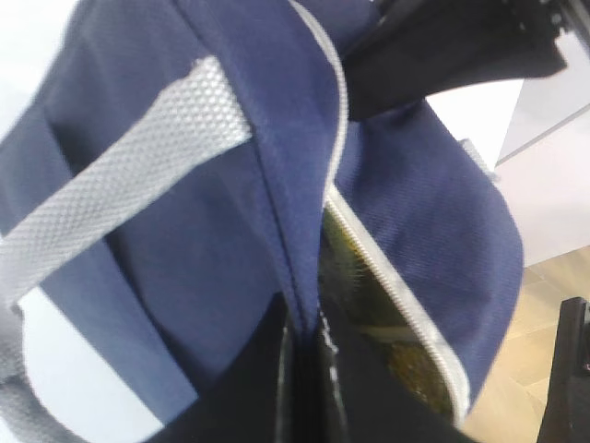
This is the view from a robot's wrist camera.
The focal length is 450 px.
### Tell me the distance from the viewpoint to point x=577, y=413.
415 millimeters

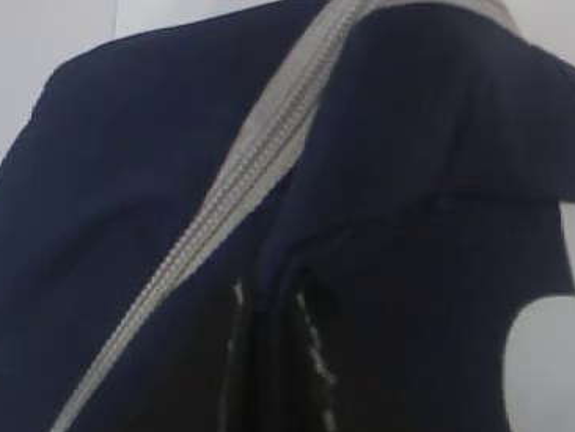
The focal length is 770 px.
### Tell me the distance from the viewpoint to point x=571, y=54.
324 millimeters

